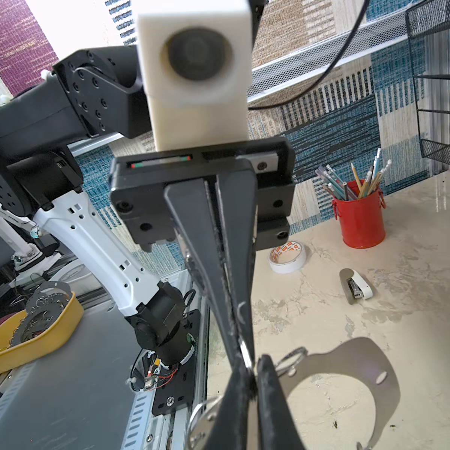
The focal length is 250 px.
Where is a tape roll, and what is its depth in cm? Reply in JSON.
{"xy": [288, 258], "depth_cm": 59.2}
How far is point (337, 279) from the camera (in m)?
0.512
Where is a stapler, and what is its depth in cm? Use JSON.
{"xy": [356, 285], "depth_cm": 45.5}
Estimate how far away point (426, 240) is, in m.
0.511
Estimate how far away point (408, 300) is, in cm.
41.9
